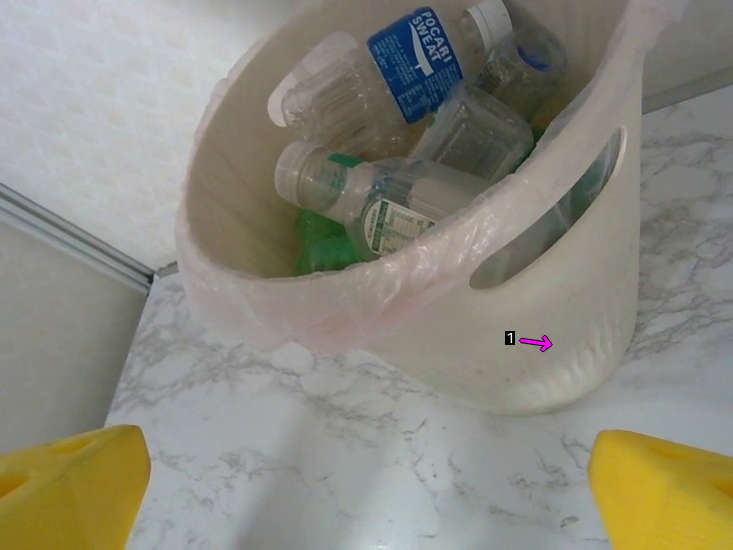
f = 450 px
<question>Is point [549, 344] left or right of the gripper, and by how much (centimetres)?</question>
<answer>Measured left/right from the fingertips, point [549, 344] sits 10.7 centimetres to the right.</answer>
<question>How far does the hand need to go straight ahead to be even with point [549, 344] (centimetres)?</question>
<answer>Depth-wise, along the approach, point [549, 344] lies in front of the fingers by 15.8 centimetres.</answer>
